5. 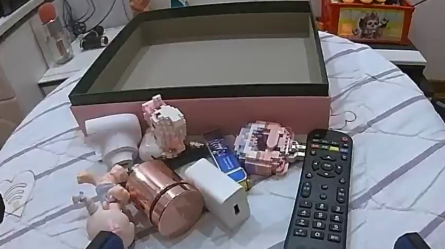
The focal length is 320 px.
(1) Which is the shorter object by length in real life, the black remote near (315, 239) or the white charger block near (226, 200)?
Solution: The white charger block
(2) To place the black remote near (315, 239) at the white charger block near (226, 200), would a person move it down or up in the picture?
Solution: Up
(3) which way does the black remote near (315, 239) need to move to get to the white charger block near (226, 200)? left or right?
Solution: Left
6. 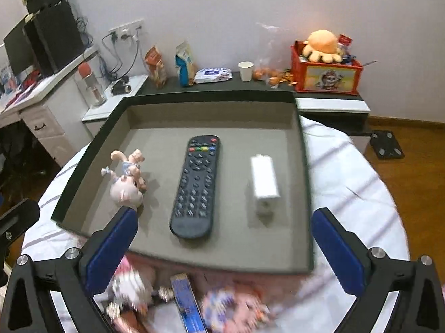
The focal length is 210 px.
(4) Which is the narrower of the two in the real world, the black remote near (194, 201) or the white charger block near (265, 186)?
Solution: The white charger block
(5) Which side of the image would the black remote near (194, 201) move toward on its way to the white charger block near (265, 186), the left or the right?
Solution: Right
